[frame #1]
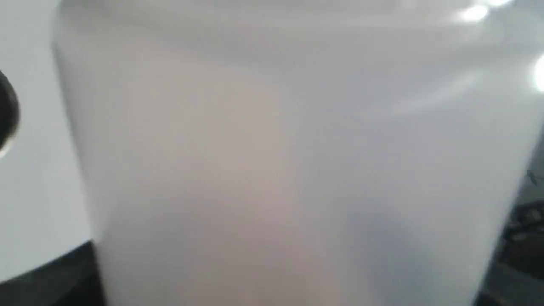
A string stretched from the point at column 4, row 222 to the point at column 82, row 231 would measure 5.5 centimetres.
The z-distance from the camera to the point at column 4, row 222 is 28.3 centimetres.
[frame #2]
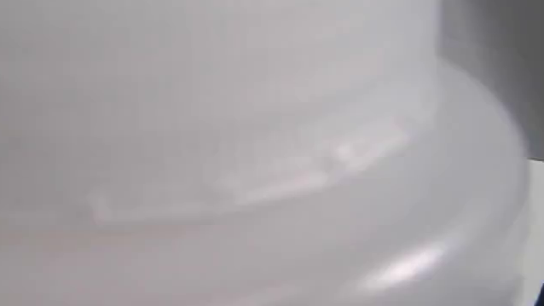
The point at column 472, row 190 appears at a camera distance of 38.7 centimetres.
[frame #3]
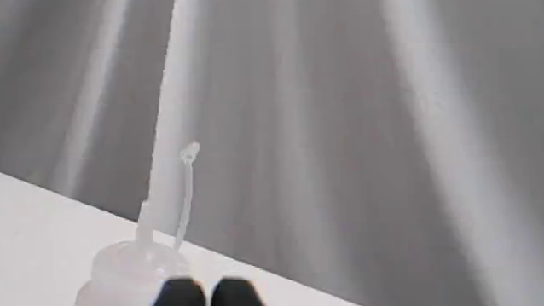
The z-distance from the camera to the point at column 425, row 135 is 92.4 centimetres.
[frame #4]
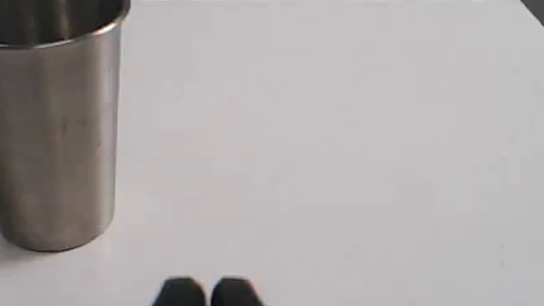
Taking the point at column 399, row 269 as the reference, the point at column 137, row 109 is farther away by 11.5 centimetres.
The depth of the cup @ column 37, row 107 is 32.3 centimetres.
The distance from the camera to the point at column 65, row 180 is 35.1 centimetres.
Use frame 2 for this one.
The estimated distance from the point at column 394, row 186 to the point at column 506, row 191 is 5.6 centimetres.
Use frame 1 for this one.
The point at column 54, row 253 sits 29.5 centimetres from the camera.
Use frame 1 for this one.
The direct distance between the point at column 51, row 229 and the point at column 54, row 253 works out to 1.9 centimetres.
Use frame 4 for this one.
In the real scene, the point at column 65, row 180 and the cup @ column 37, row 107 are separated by 4.4 centimetres, point to point.
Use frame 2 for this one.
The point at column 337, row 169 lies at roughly 40.4 centimetres from the camera.
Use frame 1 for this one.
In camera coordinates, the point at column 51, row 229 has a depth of 30.2 centimetres.
